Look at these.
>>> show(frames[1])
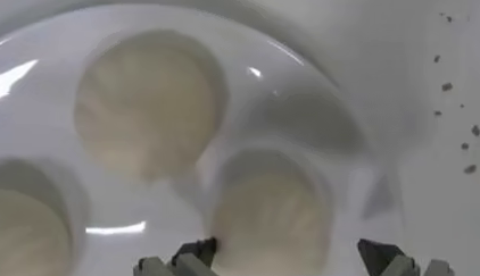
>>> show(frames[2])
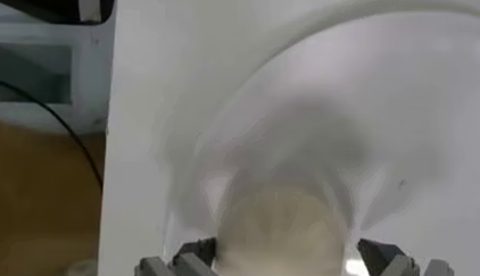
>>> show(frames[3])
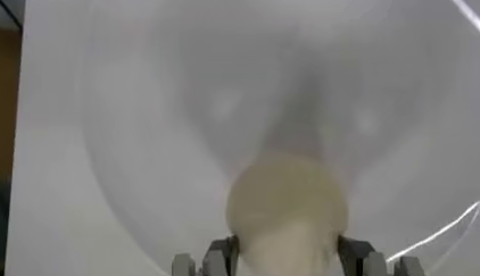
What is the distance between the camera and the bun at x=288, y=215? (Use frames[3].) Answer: 22.8 cm
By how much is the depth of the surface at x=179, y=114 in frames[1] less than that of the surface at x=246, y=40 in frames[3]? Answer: 6.5 cm
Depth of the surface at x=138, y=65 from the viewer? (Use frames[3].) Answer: 27.1 cm
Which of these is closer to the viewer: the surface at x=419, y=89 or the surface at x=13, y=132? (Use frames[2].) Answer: the surface at x=419, y=89
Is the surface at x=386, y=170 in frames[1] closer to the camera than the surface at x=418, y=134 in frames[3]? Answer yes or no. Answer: yes
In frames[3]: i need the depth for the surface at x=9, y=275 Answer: 29.1 cm
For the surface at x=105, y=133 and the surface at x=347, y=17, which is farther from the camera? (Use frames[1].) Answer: the surface at x=347, y=17
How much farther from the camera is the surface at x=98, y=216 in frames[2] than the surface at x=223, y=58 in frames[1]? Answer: 78.3 cm
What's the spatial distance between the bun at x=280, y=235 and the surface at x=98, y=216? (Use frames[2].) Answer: 89.6 cm
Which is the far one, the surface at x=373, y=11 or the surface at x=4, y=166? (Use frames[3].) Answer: the surface at x=4, y=166
